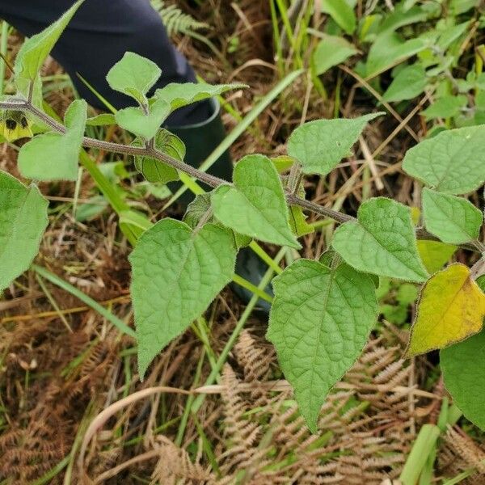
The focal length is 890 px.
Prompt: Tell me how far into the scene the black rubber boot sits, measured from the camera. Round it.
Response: 1.6 meters from the camera.

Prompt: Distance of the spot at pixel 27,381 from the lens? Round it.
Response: The spot at pixel 27,381 sits about 1.6 meters away.

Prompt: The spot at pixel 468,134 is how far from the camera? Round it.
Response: 1.0 meters from the camera.

